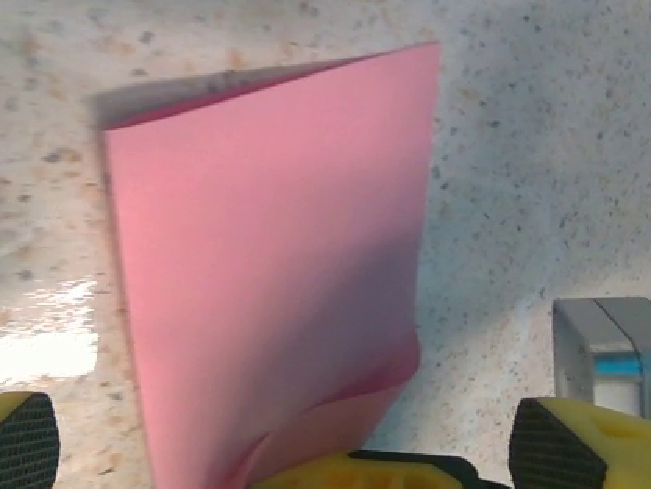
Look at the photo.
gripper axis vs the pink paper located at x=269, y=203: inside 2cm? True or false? True.
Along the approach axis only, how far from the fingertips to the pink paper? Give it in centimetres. 5.8cm.
